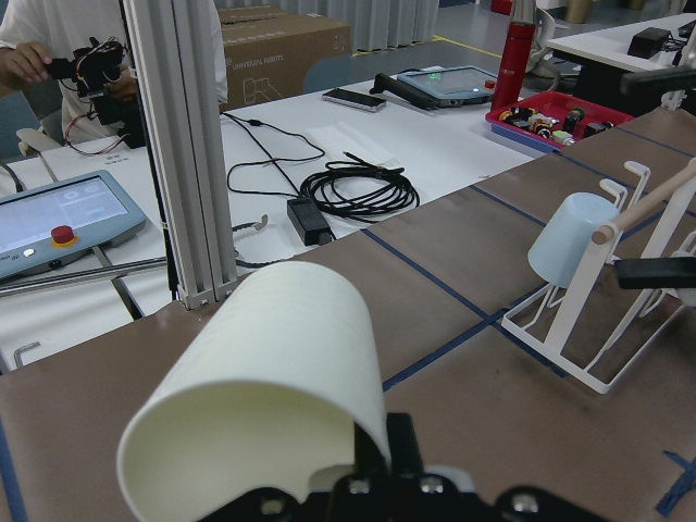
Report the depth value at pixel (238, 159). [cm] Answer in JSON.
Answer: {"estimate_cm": 106.8}
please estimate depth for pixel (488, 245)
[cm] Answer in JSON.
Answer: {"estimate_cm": 72.8}
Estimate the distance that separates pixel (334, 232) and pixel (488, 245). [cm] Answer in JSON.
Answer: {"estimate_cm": 26.7}
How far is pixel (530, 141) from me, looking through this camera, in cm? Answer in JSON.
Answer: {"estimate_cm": 116.3}
